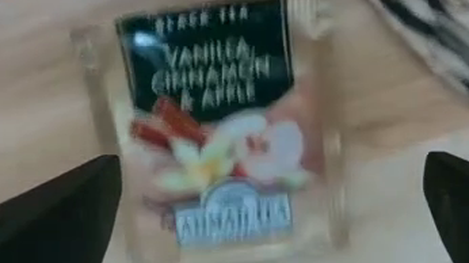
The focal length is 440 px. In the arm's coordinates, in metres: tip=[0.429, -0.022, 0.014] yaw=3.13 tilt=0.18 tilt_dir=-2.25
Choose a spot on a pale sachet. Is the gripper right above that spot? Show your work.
Pale sachet: at (222, 128)
Going straight down, the gripper lands at: (264, 151)
Offset right in the picture ≈ -0.012 m
Offset up in the picture ≈ 0.007 m
Picture right, in the arm's axes = (cos(yaw), sin(yaw)) = (cos(3.13), sin(3.13)) = (-1.000, 0.012)
Picture up, in the arm's axes = (-sin(yaw), cos(yaw)) = (-0.012, -1.000)
Move = offset right * picture right + offset up * picture up = -0.012 * (-1.000, 0.012) + 0.007 * (-0.012, -1.000) = (0.012, -0.007) m
Target = tip + move = (0.429, -0.022) + (0.012, -0.007) = (0.441, -0.029) m
Length of the move = sqrt(0.012^2 + (-0.007)^2) = 0.014 m
Lined up (within 0.02 m)? 0.014 < 0.02, so yes
